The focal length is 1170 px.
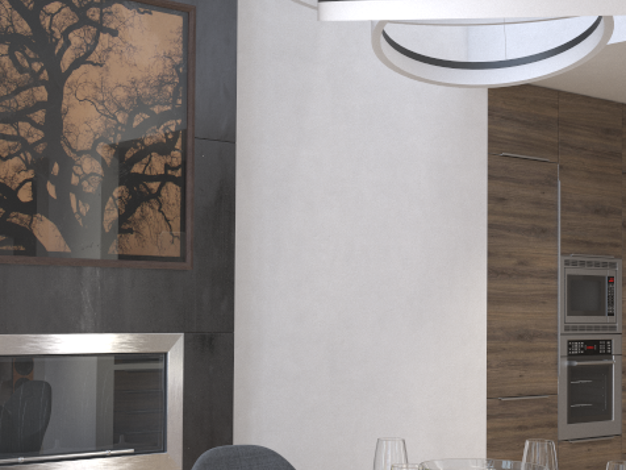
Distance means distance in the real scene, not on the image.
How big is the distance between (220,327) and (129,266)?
1.60 ft

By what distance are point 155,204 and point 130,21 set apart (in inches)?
26.2

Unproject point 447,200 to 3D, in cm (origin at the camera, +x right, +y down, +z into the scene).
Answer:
(66, -17, 584)

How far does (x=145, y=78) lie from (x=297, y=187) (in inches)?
44.9

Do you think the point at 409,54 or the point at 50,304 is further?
the point at 50,304

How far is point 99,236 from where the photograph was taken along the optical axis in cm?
407

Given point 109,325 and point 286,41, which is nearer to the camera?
point 109,325

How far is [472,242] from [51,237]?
263 cm

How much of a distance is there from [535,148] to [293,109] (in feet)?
5.65

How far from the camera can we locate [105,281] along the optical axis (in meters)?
4.10

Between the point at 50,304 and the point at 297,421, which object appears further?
the point at 297,421

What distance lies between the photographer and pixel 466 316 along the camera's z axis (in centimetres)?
590

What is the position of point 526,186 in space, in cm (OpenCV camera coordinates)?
(112, -25, 627)

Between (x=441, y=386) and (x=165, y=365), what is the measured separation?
1.90 metres

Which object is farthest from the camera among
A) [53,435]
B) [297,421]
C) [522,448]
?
[522,448]

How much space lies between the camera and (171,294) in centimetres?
429

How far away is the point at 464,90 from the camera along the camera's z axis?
5.96 metres

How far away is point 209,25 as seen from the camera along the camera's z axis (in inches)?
176

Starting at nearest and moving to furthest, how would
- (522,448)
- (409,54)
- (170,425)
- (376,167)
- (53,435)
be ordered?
(409,54)
(53,435)
(170,425)
(376,167)
(522,448)

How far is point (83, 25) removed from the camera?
4.06m

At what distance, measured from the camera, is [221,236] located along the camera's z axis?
446 cm

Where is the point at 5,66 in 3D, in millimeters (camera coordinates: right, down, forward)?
(-1025, -562, 3849)

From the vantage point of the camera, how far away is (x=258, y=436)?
16.3 ft
